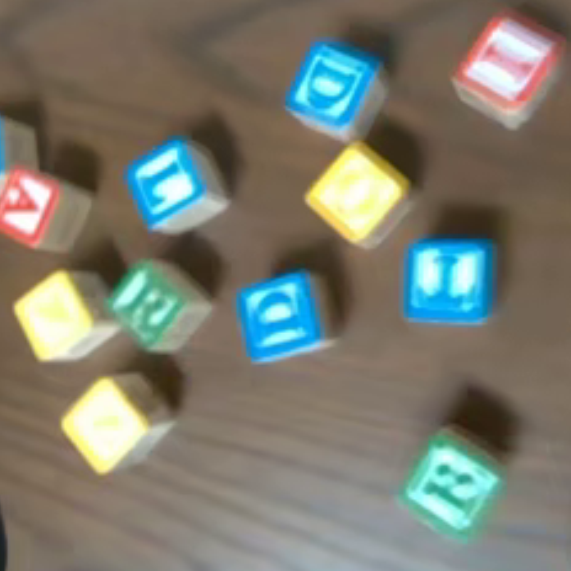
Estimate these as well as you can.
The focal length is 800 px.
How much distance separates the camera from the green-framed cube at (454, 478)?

Close to 29.8 cm.

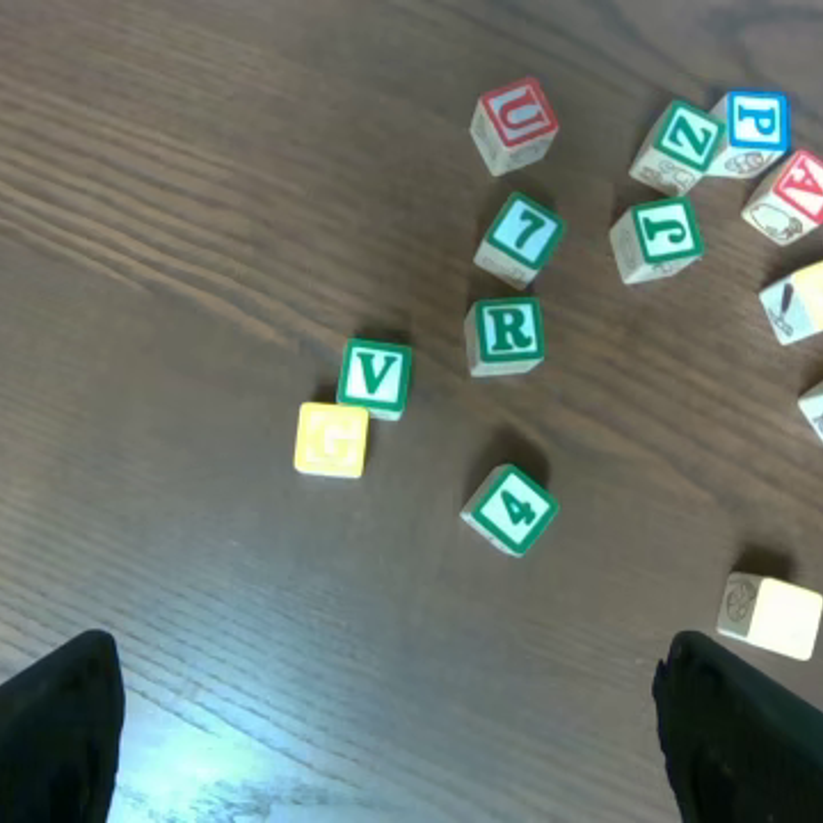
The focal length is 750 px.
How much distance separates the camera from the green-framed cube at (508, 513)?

Close to 32.9 cm.

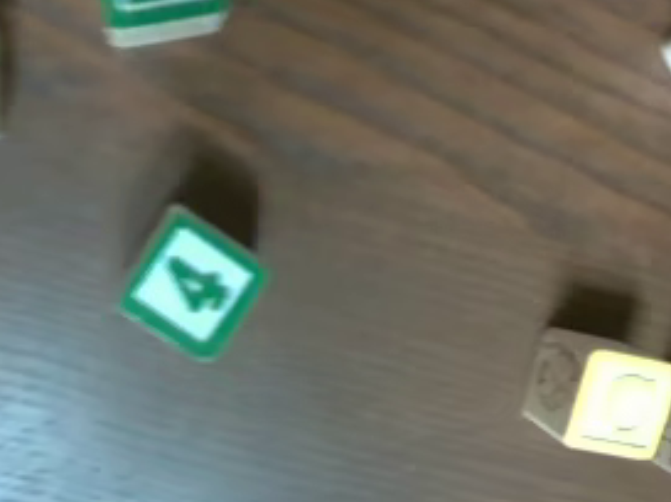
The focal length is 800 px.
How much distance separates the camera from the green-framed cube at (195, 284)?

Close to 21.0 cm.

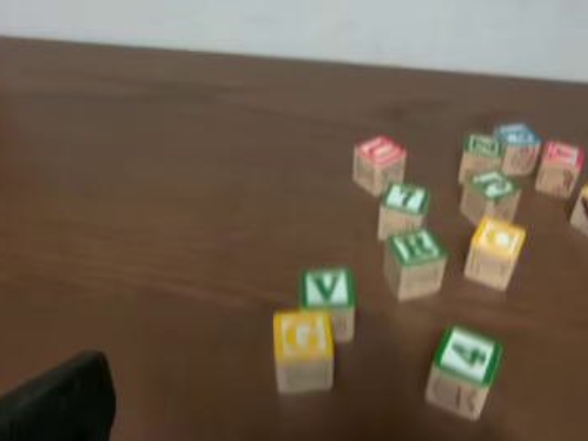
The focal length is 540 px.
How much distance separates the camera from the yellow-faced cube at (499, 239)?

Close to 34.7 cm.

